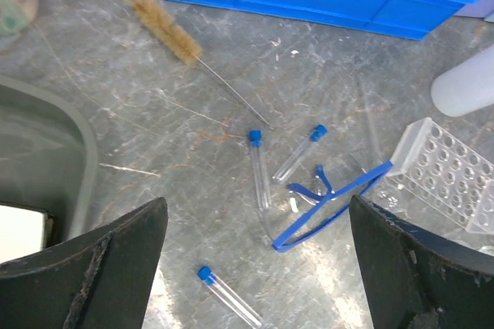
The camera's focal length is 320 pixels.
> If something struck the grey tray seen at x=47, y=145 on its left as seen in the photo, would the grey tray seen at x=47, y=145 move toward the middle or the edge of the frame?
The middle.
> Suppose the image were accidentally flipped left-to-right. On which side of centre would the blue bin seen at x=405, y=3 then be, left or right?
Left.
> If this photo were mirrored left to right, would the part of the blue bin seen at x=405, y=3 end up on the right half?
No.
